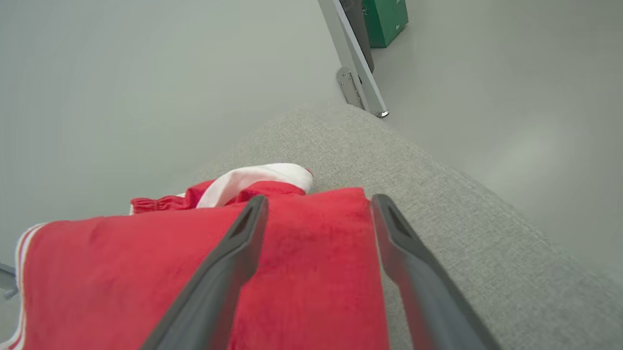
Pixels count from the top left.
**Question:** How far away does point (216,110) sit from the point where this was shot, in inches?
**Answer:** 21.3 inches, roughly.

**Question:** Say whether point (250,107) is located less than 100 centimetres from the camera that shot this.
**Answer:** yes

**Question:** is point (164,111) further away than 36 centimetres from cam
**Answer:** yes

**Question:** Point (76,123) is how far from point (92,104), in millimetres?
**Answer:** I'd say 48 millimetres.

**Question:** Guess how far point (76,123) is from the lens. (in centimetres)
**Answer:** Approximately 46.2 centimetres.

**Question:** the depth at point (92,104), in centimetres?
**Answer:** Its depth is about 45.7 centimetres.

